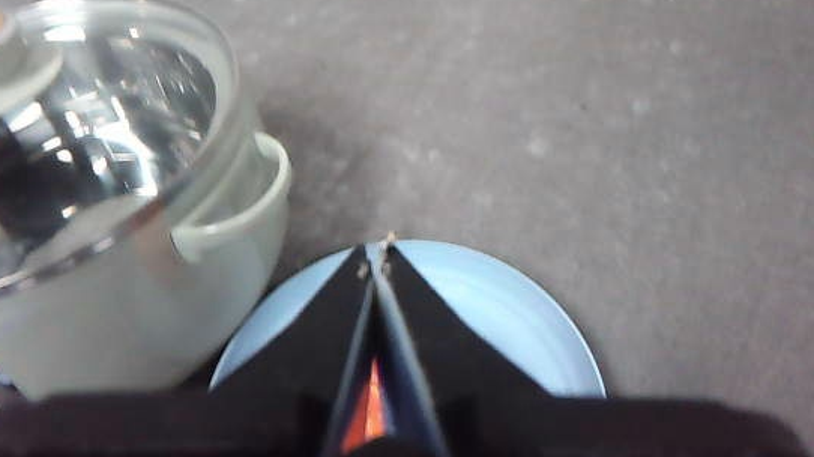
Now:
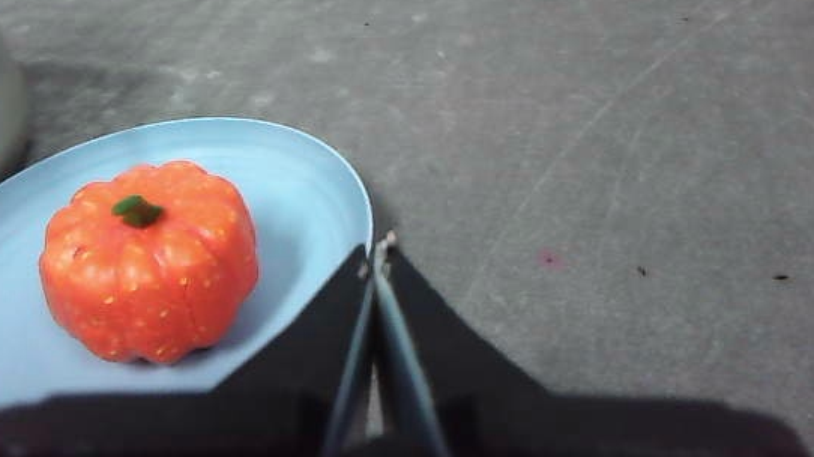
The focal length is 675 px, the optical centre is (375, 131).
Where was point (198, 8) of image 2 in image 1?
[412, 54]
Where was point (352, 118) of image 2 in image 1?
[573, 242]
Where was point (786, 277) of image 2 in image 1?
out of view
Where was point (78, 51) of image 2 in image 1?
[307, 99]
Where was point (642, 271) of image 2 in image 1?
out of view
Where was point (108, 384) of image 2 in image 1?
out of view
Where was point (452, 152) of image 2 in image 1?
[677, 313]
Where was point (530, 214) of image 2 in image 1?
hidden
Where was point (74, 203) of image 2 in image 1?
hidden
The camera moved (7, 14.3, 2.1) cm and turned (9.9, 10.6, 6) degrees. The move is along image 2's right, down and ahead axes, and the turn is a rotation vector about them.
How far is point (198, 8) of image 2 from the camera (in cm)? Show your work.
In image 1: (412, 54)
Lens distortion: small
Without the rotation = (412, 54) rotated by (-9.9, -10.6, -6) degrees = (284, 174)
Shift in y = 174 - 8 = 166 px
Pixels from centre = 174 - 131 = 43 px
Depth = (focal length * move down - pixels from centre * move ahead) / shift = (675 * 14.3 - 43 * 2.1) / 166 = (9652.5 - 90.3) / 166 = 9562.2 / 166 = 57.6 cm
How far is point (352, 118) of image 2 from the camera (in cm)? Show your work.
In image 1: (573, 242)
Lens distortion: small
Without the rotation = (573, 242) rotated by (-9.9, -10.6, -6) degrees = (465, 345)
Shift in y = 345 - 118 = 227 px
Pixels from centre = 345 - 131 = 214 px
Depth = (focal length * move down - pixels from centre * move ahead) / shift = (675 * 14.3 - 214 * 2.1) / 227 = (9652.5 - 449.4) / 227 = 9203.1 / 227 = 40.5 cm
